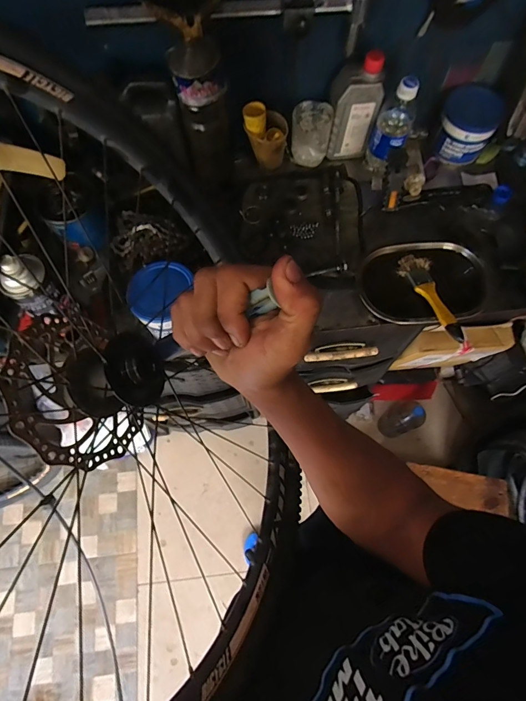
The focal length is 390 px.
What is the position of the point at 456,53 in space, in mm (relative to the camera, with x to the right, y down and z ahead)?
(325, -498, 650)

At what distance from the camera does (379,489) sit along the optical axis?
13.74 inches

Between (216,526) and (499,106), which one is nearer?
(499,106)

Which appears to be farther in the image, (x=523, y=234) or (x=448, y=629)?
(x=523, y=234)

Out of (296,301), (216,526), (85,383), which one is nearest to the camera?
(296,301)

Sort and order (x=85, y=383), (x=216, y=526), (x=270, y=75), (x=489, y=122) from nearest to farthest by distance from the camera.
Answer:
(x=85, y=383) → (x=270, y=75) → (x=489, y=122) → (x=216, y=526)

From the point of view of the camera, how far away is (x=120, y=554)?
132.2 centimetres

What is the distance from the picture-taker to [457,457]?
138.7 centimetres

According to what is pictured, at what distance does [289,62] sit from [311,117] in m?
0.109

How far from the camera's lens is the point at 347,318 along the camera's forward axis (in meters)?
0.656

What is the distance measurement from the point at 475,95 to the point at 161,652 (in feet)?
5.411

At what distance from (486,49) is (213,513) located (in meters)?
1.389

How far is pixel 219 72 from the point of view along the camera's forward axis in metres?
0.557

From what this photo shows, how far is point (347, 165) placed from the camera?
2.544 feet

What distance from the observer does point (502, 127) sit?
0.724 meters

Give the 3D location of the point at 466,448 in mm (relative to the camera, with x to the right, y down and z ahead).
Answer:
(735, 355, 1396)

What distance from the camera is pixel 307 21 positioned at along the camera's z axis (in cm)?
54.0

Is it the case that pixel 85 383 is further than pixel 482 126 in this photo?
No

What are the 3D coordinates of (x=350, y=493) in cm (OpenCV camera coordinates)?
(7.9, 12.8, 34.7)

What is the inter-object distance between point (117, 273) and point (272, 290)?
53.8 cm

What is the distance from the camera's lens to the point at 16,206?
2.158ft

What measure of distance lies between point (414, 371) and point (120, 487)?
3.564ft

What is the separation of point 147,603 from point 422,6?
64.19 inches
